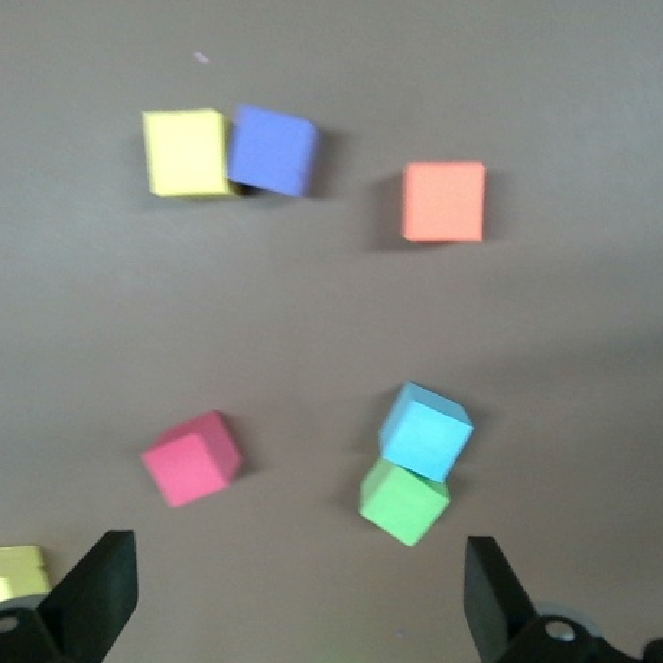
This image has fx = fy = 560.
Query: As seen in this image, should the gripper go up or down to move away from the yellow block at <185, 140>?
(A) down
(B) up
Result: A
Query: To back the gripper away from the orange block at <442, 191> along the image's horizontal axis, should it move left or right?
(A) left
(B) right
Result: A
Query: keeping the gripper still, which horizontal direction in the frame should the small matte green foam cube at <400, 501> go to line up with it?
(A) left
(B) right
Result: A
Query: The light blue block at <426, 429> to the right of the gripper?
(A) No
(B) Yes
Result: B
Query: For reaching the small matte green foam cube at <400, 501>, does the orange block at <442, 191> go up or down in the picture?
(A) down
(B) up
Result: A
